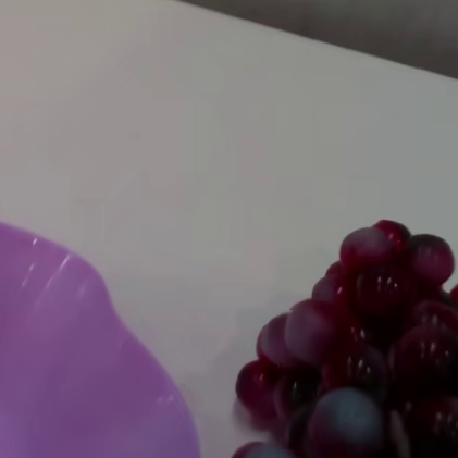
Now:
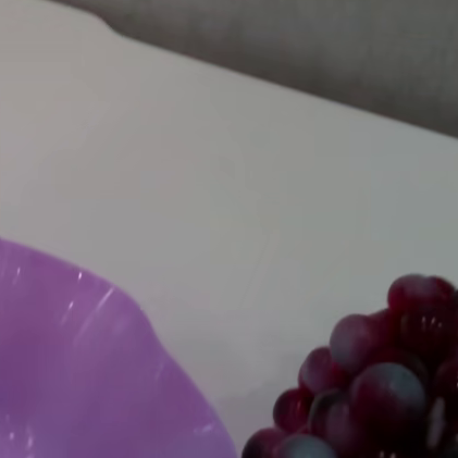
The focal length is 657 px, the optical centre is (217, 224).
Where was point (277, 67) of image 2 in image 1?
[263, 7]
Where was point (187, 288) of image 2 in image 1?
[163, 248]
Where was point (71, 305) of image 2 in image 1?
[29, 271]
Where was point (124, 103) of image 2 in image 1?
[100, 52]
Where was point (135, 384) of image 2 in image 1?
[94, 356]
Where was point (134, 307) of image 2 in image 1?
[92, 275]
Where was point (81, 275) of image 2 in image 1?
[35, 241]
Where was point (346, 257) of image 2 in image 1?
[331, 208]
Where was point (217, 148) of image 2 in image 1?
[197, 97]
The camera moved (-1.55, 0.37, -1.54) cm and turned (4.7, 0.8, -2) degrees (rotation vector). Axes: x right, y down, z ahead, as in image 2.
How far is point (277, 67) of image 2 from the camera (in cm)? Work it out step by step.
Same point in image 1: (263, 7)
Lens distortion: small
With the camera's turn undone = (263, 7) rotated by (-4.7, -0.8, 2) degrees = (259, 67)
Shift in x = 259 - 277 = -18 px
Pixels from centre = 259 - 217 = 42 px
Depth = (focal length * move right - pixels from centre * move ahead) / shift = (657 * (-1.55) - 42 * (-1.54)) / (-18) = (-1018.35 - (-64.68)) / (-18) = -953.67 / (-18) = 53.0 cm
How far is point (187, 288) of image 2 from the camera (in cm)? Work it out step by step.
Same point in image 1: (163, 248)
Lens distortion: small
With the camera's turn undone = (163, 248) rotated by (-4.7, -0.8, 2) degrees = (152, 300)
Shift in x = 152 - 187 = -35 px
Pixels from centre = 152 - 217 = -65 px
Depth = (focal length * move right - pixels from centre * move ahead) / shift = (657 * (-1.55) - (-65) * (-1.54)) / (-35) = (-1018.35 - 100.1) / (-35) = -1118.45 / (-35) = 32.0 cm
